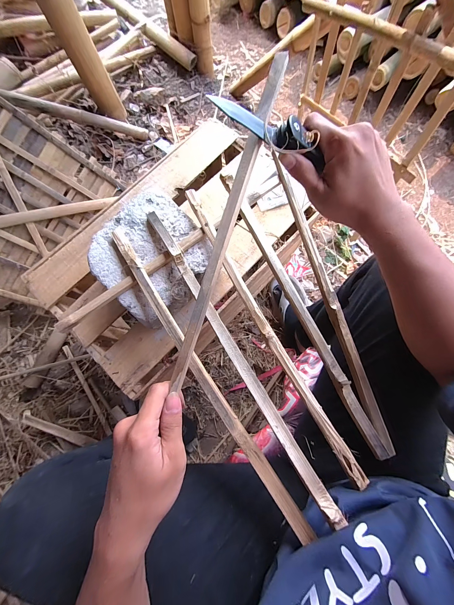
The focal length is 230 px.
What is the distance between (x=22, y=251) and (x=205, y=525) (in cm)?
87.2

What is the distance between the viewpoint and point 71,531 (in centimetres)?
27.8

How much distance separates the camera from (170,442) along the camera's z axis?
0.22m

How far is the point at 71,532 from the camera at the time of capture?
0.912ft

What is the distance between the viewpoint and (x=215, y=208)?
1.772 ft

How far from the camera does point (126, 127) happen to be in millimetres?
982

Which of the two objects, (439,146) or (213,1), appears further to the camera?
(213,1)

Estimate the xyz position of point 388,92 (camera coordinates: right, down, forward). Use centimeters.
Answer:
(39.9, -52.1, 58.1)

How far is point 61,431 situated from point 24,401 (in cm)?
18.1

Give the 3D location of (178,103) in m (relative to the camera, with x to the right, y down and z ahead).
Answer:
(-0.221, -0.906, 1.068)

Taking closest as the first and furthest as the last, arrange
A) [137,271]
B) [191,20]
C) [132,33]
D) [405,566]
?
[405,566], [137,271], [191,20], [132,33]

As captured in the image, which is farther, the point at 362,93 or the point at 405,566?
the point at 362,93

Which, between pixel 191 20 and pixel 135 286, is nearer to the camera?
pixel 135 286

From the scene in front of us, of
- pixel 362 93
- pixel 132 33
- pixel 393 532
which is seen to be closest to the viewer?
pixel 393 532

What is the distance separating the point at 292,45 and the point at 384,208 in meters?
0.86

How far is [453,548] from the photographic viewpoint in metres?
0.18

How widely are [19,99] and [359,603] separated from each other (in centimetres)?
144.3

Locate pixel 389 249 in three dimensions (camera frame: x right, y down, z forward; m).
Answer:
(0.180, -0.059, 0.259)

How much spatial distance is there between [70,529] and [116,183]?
0.86 meters

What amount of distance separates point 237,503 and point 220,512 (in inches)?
1.12

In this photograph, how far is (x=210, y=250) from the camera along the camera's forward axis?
16.38 inches

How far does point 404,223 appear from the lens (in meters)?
0.25

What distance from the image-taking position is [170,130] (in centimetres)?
102.5
